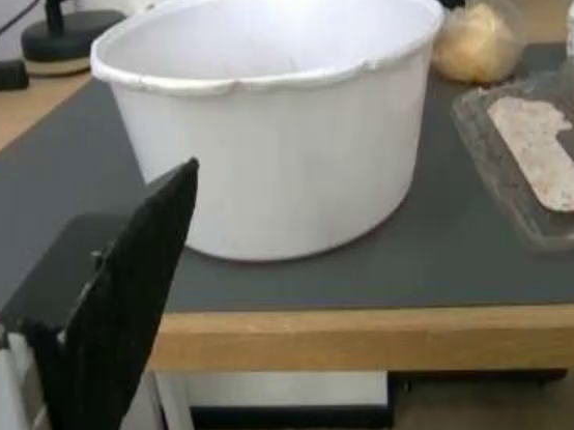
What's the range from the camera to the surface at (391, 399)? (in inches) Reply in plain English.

It's roughly 50.2in from the lens.

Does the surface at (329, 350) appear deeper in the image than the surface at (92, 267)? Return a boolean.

True

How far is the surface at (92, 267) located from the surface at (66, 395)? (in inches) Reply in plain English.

Roughly 0.6in.

